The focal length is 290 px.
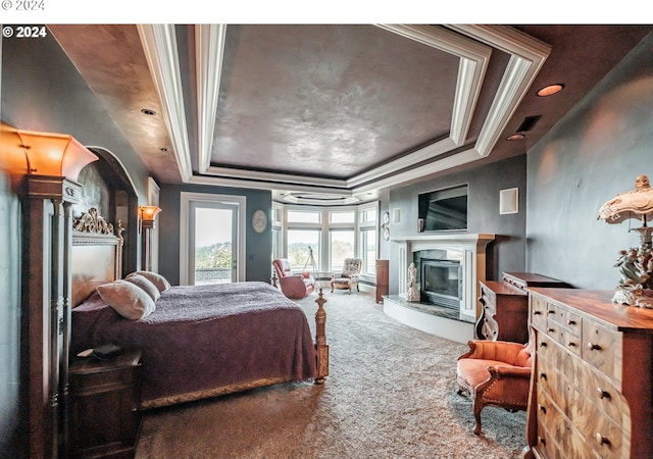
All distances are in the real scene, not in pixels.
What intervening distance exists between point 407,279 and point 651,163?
4.22 metres

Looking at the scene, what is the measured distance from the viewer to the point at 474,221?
4.47m

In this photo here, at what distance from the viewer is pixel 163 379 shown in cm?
227

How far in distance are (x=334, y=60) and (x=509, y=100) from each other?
1451 mm

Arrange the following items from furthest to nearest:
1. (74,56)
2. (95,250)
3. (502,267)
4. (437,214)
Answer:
(437,214) > (502,267) > (95,250) > (74,56)

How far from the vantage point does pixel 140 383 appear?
7.20 ft

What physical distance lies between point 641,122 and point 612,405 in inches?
64.8

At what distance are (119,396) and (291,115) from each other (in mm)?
2844

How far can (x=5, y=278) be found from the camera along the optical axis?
129cm

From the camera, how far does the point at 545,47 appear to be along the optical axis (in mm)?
1706

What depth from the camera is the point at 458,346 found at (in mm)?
3904

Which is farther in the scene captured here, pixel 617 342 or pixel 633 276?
pixel 633 276

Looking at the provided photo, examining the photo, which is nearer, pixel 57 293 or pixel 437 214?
pixel 57 293

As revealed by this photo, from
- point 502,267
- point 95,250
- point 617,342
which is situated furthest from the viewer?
point 502,267

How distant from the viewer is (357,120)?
3.36 meters

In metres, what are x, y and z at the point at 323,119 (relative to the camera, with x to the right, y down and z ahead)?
(-0.03, -1.25, 3.33)

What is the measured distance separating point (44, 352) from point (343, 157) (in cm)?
426

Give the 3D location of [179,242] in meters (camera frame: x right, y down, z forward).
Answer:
(-2.93, 0.25, 5.79)

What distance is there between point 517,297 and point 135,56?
139 inches

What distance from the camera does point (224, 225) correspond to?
6.38 meters

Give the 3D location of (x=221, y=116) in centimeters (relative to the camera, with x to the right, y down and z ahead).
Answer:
(-118, -127, 327)

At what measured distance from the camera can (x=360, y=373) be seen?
3010 mm

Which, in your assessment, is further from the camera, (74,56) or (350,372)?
(350,372)
